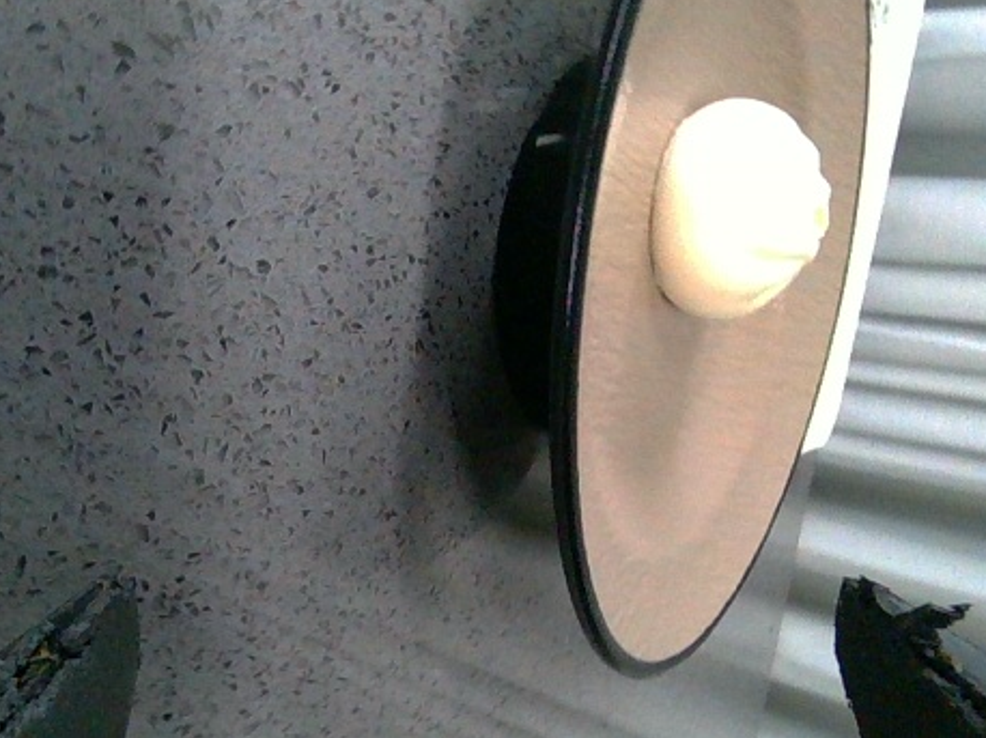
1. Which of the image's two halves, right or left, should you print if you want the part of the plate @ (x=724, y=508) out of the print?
left
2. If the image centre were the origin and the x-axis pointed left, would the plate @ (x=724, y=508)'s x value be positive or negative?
negative
